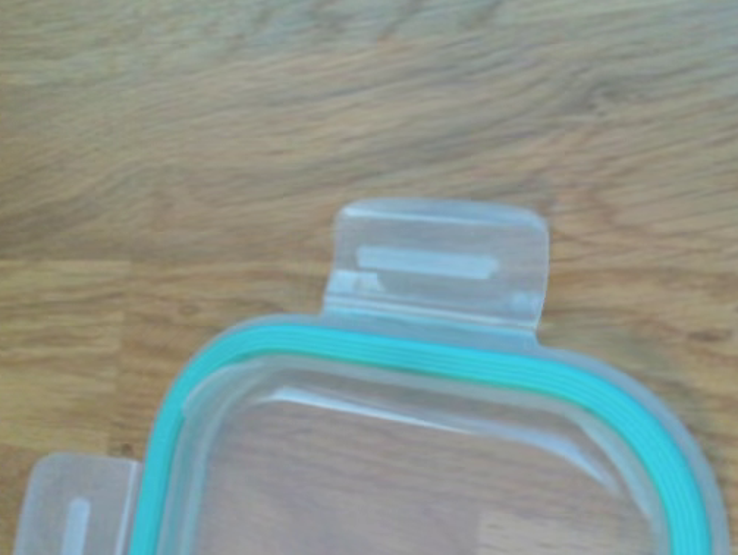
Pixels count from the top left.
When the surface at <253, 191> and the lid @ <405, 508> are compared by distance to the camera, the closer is the lid @ <405, 508>.
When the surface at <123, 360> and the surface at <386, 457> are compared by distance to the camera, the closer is the surface at <386, 457>.
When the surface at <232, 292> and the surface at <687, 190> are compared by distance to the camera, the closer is the surface at <687, 190>.
